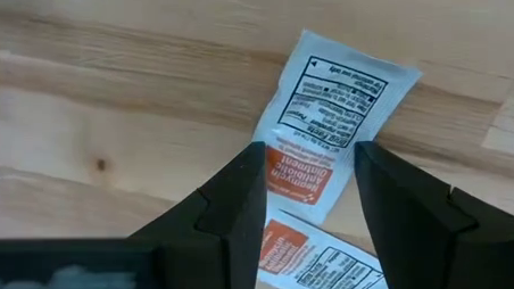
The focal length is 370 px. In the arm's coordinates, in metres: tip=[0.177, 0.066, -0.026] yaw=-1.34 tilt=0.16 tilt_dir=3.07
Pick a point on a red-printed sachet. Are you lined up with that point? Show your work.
Red-printed sachet: at (324, 123)
Going straight down, the gripper lands at: (321, 161)
Offset right in the image ≈ 0.000 m
Offset up in the image ≈ 0.013 m
Image right, in the arm's axes = (cos(yaw), sin(yaw)) = (cos(-1.34), sin(-1.34)) = (0.229, -0.973)
Image up, in the arm's axes = (-sin(yaw), cos(yaw)) = (0.973, 0.229)
Move = offset right * image right + offset up * image up = 0.000 * (0.229, -0.973) + 0.013 * (0.973, 0.229) = (0.013, 0.003) m
Goal = tip + move = (0.177, 0.066) + (0.013, 0.003) = (0.190, 0.069) m
Length of the move = sqrt(0.013^2 + 0.003^2) = 0.013 m
Lined up (within 0.02 m)? 0.013 < 0.02, so yes
